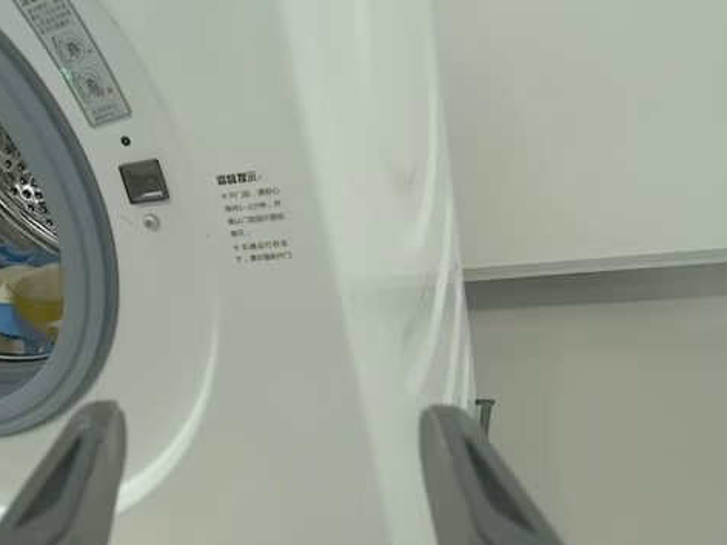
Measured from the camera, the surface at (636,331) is 95.5 cm away.
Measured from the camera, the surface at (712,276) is 103.7 cm away.
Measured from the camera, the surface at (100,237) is 36.9 cm away.
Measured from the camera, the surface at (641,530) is 68.7 cm away.
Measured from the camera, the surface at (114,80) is 32.9 cm away.
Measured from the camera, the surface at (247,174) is 32.5 cm away.
